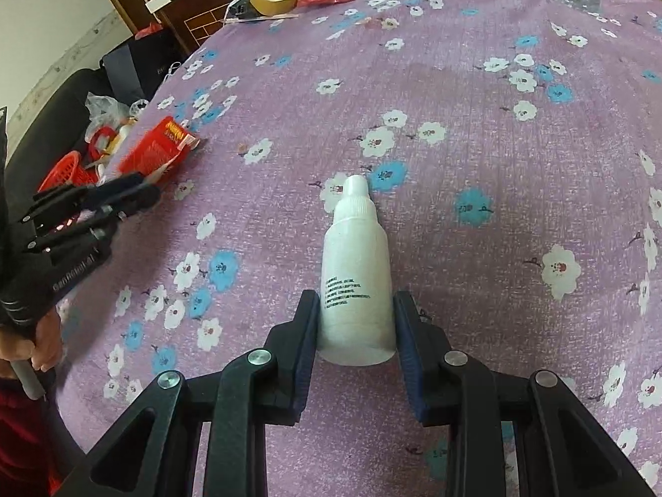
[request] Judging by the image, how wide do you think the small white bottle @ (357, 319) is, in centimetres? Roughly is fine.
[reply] 3 centimetres
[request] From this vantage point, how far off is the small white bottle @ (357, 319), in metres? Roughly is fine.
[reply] 0.10 metres
